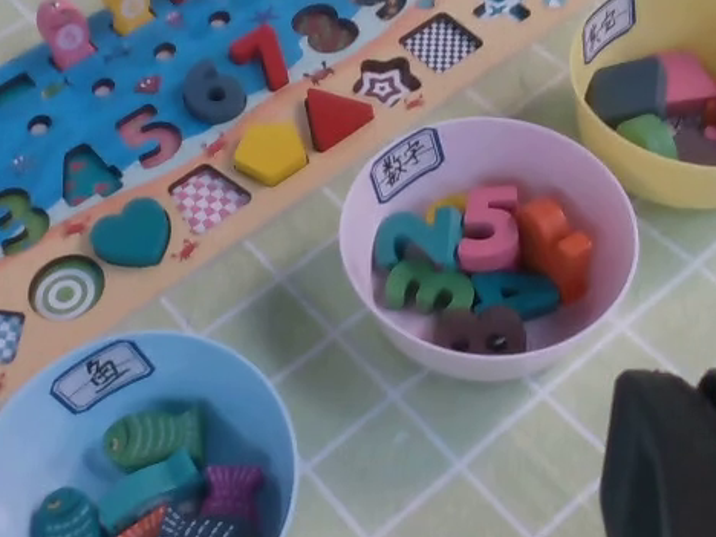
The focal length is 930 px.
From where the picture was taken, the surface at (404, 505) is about 36 centimeters away.
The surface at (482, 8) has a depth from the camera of 50 centimeters.
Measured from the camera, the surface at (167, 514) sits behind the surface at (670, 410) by 24 centimeters.
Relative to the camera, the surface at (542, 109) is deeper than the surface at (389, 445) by 9 centimeters.
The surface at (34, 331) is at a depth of 41 centimeters.
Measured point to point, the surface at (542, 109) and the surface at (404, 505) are 21 centimeters apart.
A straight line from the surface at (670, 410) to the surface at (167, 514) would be 28 centimeters long.
